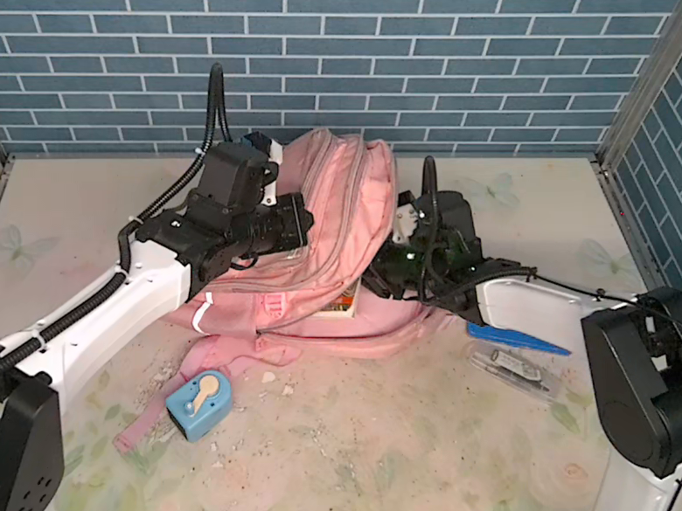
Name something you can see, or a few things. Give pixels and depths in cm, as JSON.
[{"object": "blue pencil sharpener with crank", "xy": [203, 401], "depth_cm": 84.7}]
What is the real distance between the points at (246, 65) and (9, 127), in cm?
48.1
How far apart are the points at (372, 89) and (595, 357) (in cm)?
70.9
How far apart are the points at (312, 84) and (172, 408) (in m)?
0.603
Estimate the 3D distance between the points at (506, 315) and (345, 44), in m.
0.571
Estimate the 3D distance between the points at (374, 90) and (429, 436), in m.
0.592
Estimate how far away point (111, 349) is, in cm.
53.8
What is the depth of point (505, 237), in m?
1.122
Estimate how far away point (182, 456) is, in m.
0.873
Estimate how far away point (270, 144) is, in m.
0.794
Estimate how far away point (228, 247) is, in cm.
64.8
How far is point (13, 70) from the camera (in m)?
1.119
